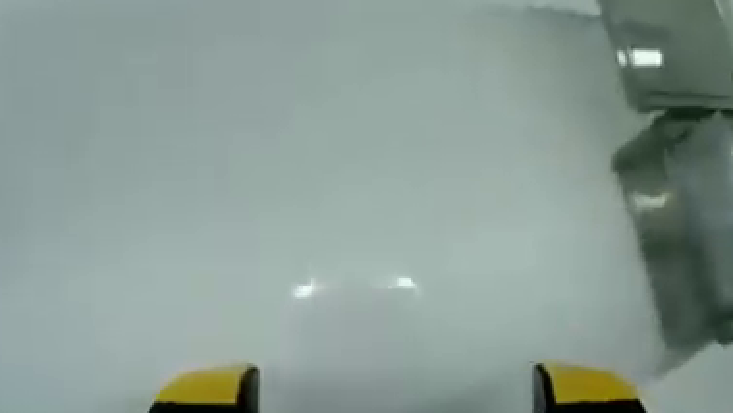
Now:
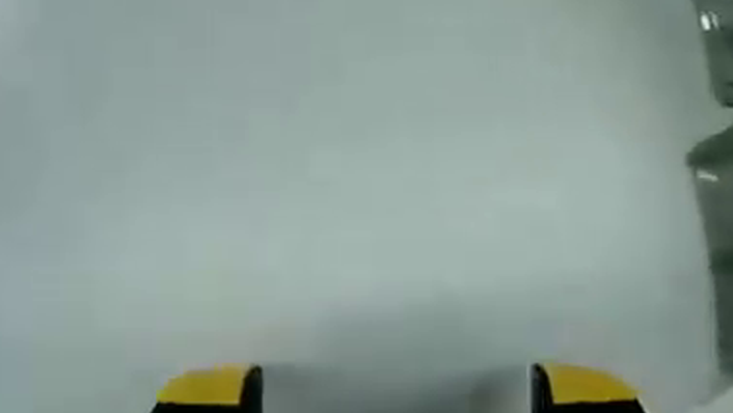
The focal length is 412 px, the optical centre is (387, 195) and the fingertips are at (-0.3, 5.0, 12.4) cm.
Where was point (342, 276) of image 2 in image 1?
[316, 286]
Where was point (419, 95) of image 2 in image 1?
[371, 121]
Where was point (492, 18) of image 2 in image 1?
[431, 53]
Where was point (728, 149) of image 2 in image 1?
[646, 151]
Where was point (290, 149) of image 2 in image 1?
[263, 173]
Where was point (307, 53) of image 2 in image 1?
[274, 89]
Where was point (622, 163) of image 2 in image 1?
[548, 168]
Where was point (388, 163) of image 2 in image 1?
[348, 179]
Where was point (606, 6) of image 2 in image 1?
[530, 37]
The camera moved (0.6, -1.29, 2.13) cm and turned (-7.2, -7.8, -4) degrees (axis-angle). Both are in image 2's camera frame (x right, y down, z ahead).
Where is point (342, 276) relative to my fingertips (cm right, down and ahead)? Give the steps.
Same point in image 1: (316, 286)
Lens distortion: small
With the camera's turn undone = (316, 286) rotated by (7.2, 7.8, 4) degrees = (369, 229)
Disparity in y = 229 − 276 = -47 px
Pixels from centre = 229 − 195 = 34 px
Depth = (focal length × move down − pixels from centre × move ahead) / disparity = (412 × (-1.29) − 34 × 2.13) / (-47) = (-531.48 − 72.42) / (-47) = -603.9 / (-47) = 12.8 cm
Right of the camera = (x − centre x) × depth / focal length = (342 − 387) × 12.8 / 412 = -1.4 cm
Down from the camera = (y − centre y) × depth / focal length = (276 − 195) × 12.8 / 412 = 2.5 cm
Offset = (right, down, depth) − fingertips = (-1.4, 2.5, 12.8) − (-0.3, 5.0, 12.4) = (-1.1, -2.5, 0.4) cm
Would closing now pinch that exact spot? no
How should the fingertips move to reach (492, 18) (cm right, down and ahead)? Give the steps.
Same point in image 1: (431, 53)
Lens distortion: too large to triangulate
Estimated depth ≈ 16.5 cm
Right of the camera ≈ 4.6 cm
Down from the camera ≈ -7.8 cm
Offset = (right, down, depth) − fingertips = (4.6, -7.8, 16.5) − (-0.3, 5.0, 12.4) = (4.9, -12.8, 4.1) cm
Would closing now pinch that exact spot? no
